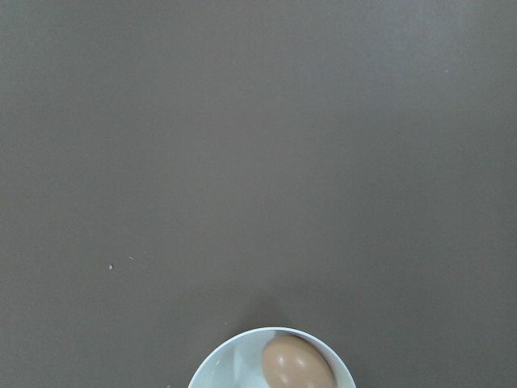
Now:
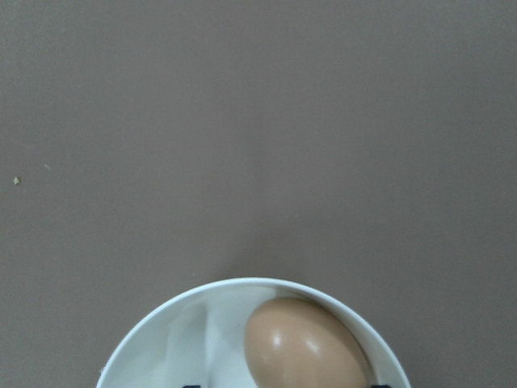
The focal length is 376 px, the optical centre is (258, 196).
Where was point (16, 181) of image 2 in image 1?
[110, 267]
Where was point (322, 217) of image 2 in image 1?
[302, 285]
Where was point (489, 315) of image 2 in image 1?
[401, 341]
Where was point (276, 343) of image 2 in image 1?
[280, 361]
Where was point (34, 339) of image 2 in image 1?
[122, 370]
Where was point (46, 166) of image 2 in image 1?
[130, 257]
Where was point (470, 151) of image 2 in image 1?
[386, 243]
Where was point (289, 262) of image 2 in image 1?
[283, 313]
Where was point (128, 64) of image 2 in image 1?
[182, 192]
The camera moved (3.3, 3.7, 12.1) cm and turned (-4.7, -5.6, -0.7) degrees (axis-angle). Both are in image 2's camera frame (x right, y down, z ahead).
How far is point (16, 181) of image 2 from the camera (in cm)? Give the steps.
Match in image 1: (110, 267)
Lens distortion: small
Corrected for the turn = (110, 267) rotated by (4.7, 5.6, 0.7) degrees = (152, 232)
Parallax in x = 152 - 16 = 136 px
Pixels from centre = 152 - 258 = -106 px
Depth = (focal length * move right - pixels from centre * move ahead) / parallax = (376 * 3.3 - (-106) * 12.1) / 136 = (1240.8 - (-1282.6)) / 136 = 2523.4 / 136 = 18.6 cm
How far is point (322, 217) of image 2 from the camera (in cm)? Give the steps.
Match in image 1: (302, 285)
Lens distortion: small
Corrected for the turn = (302, 285) rotated by (4.7, 5.6, 0.7) degrees = (338, 255)
Parallax in y = 255 - 217 = 38 px
Pixels from centre = 255 - 196 = 59 px
Depth = (focal length * move down - pixels from centre * move ahead) / parallax = (376 * 3.7 - 59 * 12.1) / 38 = (1391.2 - 713.9) / 38 = 677.3 / 38 = 17.8 cm
